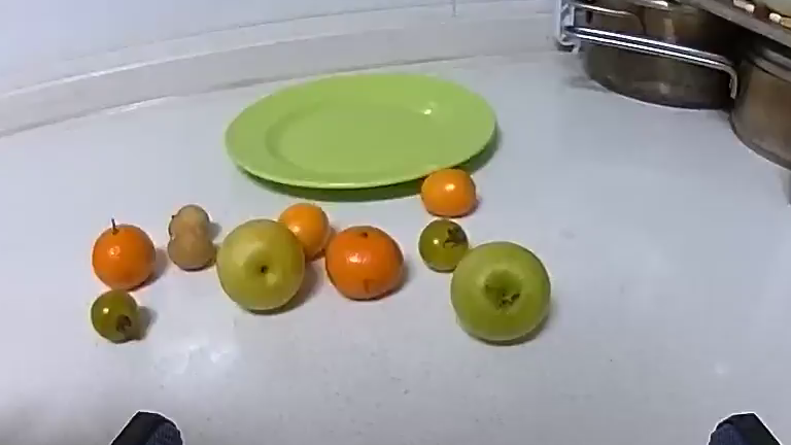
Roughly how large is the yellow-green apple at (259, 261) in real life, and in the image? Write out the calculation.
True span ≈ 5.0 cm
Opposite edges: (251, 221), (271, 312)
Apparent span = √((271 − 251)² + (312 − 221)²) = 93 px
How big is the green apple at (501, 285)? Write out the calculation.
True span ≈ 5.0 cm
Opposite edges: (501, 241), (501, 344)
Apparent span = 344 − 241 = 103 px
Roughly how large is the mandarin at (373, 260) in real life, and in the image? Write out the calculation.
True span ≈ 4.3 cm
Opposite edges: (325, 273), (401, 254)
Apparent span = √((401 − 325)² + (273 − 254)²) = 78 px
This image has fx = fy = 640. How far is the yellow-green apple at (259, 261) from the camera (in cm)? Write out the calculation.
Depth = focal length × true span / apparent span = 640 × 5.0 / 93 = 34.4 cm
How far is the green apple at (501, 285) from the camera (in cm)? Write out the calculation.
Depth = focal length × true span / apparent span = 640 × 5.0 / 103 = 31.1 cm
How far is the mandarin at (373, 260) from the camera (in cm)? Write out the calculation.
Depth = focal length × true span / apparent span = 640 × 4.3 / 78 = 35.3 cm
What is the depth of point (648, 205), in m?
0.437
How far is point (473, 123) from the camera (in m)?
0.513
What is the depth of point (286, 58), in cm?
65.2
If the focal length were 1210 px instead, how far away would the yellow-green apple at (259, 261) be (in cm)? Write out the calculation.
Depth = focal length × true span / apparent span = 1210 × 5.0 / 93 = 65.1 cm
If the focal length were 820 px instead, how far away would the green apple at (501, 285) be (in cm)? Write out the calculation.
Depth = focal length × true span / apparent span = 820 × 5.0 / 103 = 39.8 cm
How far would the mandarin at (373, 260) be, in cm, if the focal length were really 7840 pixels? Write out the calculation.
Depth = focal length × true span / apparent span = 7840 × 4.3 / 78 = 432.2 cm
